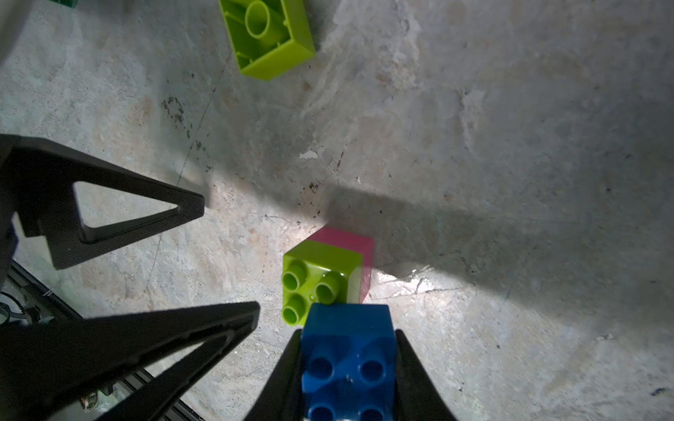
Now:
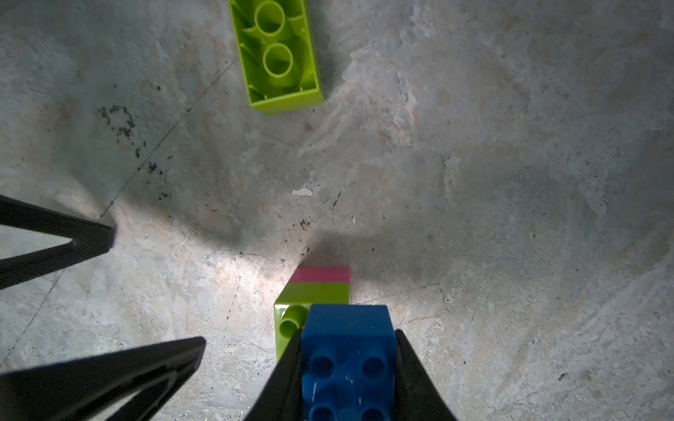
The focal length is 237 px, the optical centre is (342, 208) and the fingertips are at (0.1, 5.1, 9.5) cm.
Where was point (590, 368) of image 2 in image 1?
out of view
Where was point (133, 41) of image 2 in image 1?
[172, 38]
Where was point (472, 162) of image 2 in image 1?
[502, 94]
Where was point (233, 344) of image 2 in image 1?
[270, 294]
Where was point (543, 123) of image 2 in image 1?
[629, 10]
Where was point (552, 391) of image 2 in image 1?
[639, 407]
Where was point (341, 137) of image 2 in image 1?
[338, 90]
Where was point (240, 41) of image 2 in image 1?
[225, 10]
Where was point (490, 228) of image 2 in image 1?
[532, 182]
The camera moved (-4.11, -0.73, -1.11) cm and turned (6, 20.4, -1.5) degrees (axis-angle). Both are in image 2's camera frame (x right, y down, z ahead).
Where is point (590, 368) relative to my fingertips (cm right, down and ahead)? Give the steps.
In image 1: out of view, so can't triangulate
Depth by eye ≈ 13.8 cm
Right of the camera ≈ 14.5 cm
Down from the camera ≈ 8.8 cm
Offset = (right, down, depth) − fingertips = (14.5, 8.8, 13.8) − (0.1, 5.1, 9.5) = (14.4, 3.7, 4.3) cm
Between the fingers? no
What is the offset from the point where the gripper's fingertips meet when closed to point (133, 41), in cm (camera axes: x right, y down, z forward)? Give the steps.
In image 1: (172, 38)
Lens distortion: small
With the camera's turn undone = (172, 38) rotated by (-6, -20.4, 1.5) degrees = (25, 6)
Disparity in x = 25 − 133 = -108 px
Pixels from centre = 25 − 342 = -317 px
Depth = (focal length × move right − pixels from centre × move ahead) ÷ disparity = (237 × (-4.11) − (-317) × (-1.11)) ÷ (-108) = (-974.07 − 351.87) ÷ (-108) = -1325.94 ÷ (-108) = 12.3 cm
Right of the camera ≈ -10.9 cm
Down from the camera ≈ -8.1 cm
Offset = (right, down, depth) − fingertips = (-10.9, -8.1, 12.3) − (0.1, 5.1, 9.5) = (-11.0, -13.2, 2.8) cm
Between the fingers? no
